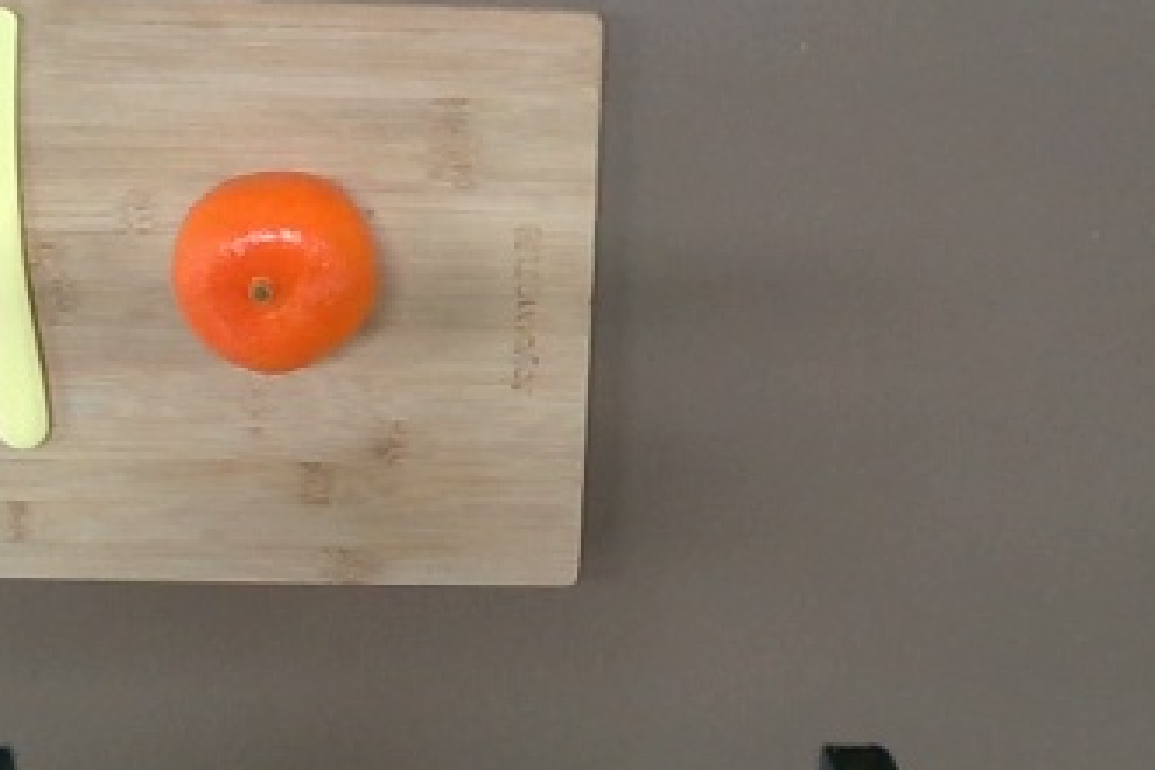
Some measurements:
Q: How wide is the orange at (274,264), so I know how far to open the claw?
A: 7.4 cm
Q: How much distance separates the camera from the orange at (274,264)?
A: 47.9 cm
